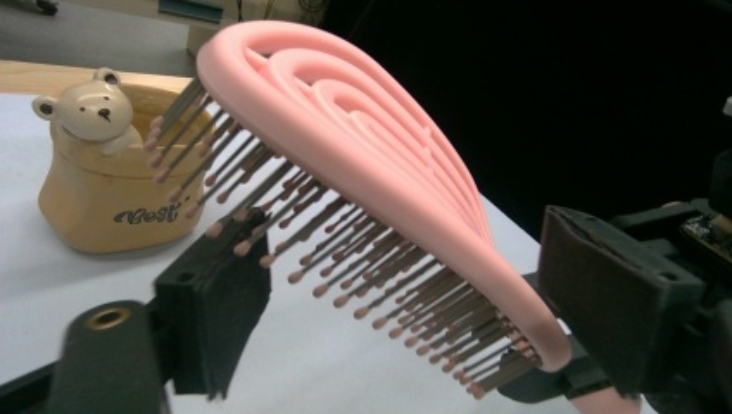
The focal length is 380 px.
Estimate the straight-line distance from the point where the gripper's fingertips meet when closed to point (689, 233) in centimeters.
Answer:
13.4

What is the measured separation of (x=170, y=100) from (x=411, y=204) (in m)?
0.22

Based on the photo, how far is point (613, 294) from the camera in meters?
0.08

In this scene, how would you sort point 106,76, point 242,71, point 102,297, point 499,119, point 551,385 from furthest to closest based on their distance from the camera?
point 499,119, point 102,297, point 106,76, point 551,385, point 242,71

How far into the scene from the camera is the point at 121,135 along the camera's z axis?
0.17 meters

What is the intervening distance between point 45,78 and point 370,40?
118.5 cm

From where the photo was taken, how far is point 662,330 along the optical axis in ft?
0.22

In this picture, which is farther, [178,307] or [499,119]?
[499,119]

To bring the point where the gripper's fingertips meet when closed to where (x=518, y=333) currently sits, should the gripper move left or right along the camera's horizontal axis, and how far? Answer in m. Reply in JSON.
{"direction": "right", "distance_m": 0.027}

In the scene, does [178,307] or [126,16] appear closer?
[178,307]

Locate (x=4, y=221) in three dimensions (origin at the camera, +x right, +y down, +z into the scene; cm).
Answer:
(-20.2, 0.8, 20.7)

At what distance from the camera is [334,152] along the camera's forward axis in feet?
0.21

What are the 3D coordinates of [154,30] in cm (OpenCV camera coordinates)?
(-108.0, -90.3, 189.4)

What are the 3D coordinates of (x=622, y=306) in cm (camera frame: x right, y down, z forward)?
(5.1, 2.0, 7.4)

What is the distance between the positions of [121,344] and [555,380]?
12.6cm

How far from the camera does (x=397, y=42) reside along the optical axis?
143.2 cm

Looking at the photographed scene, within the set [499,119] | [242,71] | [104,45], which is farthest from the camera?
[104,45]

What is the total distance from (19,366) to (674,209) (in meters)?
0.30

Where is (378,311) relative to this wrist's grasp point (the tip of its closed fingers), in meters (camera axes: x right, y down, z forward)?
(-0.001, 0.068, 0.156)

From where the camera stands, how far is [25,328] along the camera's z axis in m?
0.17

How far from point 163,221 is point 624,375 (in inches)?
8.82

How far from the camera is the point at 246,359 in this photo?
20.4cm

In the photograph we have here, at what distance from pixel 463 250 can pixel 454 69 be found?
140.4 cm

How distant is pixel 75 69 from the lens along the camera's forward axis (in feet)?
1.23

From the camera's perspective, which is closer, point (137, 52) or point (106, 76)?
point (106, 76)

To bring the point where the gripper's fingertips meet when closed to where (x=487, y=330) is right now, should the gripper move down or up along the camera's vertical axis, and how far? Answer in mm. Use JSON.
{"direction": "down", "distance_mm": 23}

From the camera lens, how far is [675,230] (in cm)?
16.6
